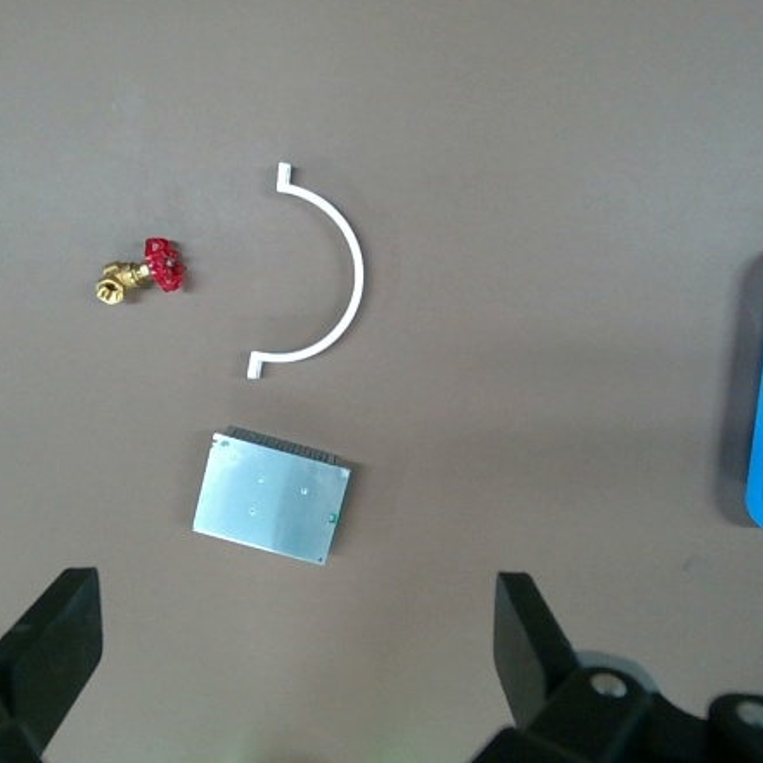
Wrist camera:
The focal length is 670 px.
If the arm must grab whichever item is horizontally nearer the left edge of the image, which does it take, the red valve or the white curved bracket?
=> the red valve
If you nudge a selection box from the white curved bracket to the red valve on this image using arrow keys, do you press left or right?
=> left
